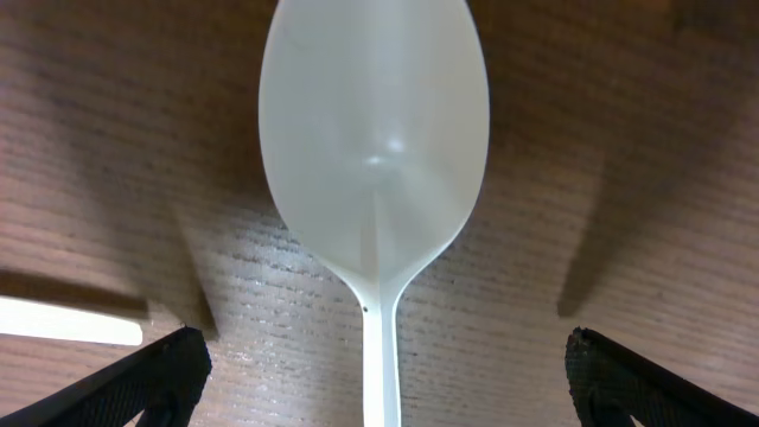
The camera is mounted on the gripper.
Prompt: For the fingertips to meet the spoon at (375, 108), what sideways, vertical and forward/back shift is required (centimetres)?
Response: left by 0.0 centimeters, then up by 5.9 centimeters, then back by 0.2 centimeters

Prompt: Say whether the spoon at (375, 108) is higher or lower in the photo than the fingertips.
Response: higher

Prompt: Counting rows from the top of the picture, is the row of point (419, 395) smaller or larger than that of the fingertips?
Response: larger

